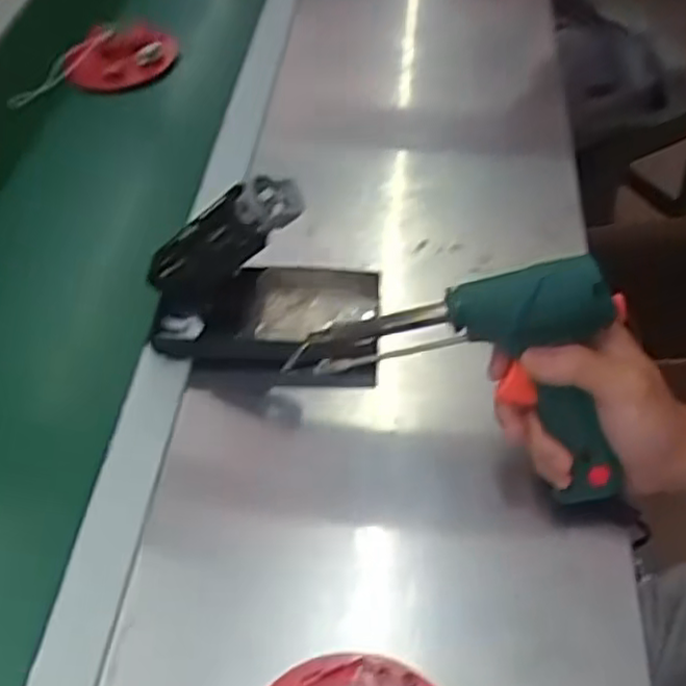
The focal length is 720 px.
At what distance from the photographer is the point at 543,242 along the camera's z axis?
2.071 feet

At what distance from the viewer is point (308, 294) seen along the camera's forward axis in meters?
0.557

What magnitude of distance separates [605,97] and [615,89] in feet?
0.077

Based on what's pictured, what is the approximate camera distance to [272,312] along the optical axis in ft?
1.789

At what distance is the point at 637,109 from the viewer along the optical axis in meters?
1.071

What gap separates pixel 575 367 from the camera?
15.80 inches

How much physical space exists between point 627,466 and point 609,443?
1.8 cm

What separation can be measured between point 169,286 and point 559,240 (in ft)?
1.106

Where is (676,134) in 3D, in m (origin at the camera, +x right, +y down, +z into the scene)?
(0.590, -0.369, 1.280)

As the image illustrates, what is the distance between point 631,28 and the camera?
1.061 meters

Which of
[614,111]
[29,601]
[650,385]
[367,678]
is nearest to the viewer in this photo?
[367,678]

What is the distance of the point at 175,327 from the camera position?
539mm

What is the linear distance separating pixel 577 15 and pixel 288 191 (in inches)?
27.99

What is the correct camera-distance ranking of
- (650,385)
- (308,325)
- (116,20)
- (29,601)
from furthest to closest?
(29,601)
(116,20)
(308,325)
(650,385)

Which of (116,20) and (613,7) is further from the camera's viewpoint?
(613,7)

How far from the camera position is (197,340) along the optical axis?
1.716 feet

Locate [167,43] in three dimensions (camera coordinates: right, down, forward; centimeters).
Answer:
(-20.1, -34.2, 83.3)

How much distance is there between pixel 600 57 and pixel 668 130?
28.9 cm

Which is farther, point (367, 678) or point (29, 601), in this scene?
point (29, 601)

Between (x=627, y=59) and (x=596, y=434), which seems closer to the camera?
(x=596, y=434)

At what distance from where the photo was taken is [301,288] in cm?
55.7

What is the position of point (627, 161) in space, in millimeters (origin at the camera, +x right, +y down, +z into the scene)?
(481, -306, 1222)

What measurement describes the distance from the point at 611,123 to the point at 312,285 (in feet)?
2.498
